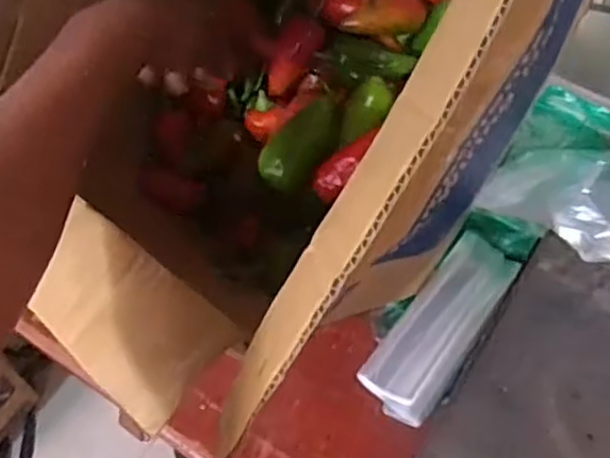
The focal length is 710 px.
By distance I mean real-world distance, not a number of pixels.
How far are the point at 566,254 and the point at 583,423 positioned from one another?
0.131 metres

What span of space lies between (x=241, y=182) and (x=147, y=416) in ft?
0.915

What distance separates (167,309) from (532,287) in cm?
29.7

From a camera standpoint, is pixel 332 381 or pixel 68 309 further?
pixel 332 381

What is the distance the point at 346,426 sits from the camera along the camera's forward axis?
622 millimetres

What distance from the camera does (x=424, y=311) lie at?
0.646m

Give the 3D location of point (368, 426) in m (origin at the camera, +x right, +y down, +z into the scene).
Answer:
(0.056, 0.172, 0.620)

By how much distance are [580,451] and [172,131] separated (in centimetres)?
39.8

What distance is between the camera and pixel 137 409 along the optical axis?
0.382m

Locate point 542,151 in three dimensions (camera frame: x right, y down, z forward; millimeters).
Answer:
(235, -76, 708)

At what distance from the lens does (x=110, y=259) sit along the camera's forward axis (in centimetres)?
40.2

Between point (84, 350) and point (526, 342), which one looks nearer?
point (84, 350)

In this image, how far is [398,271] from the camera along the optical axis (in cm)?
56.7

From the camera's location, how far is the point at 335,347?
66.0cm

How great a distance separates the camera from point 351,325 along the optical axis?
0.682 metres

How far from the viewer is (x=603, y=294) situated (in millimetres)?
546

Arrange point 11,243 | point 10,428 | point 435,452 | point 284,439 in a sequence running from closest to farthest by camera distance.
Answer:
point 11,243 → point 435,452 → point 284,439 → point 10,428

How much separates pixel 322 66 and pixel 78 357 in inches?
12.90

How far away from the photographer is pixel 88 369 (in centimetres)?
39.3

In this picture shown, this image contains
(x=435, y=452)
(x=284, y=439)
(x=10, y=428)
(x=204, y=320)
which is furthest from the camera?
(x=10, y=428)

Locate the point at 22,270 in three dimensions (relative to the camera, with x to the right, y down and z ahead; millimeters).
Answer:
(-119, 17, 300)

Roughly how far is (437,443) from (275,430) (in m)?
0.167

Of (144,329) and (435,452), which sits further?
(435,452)
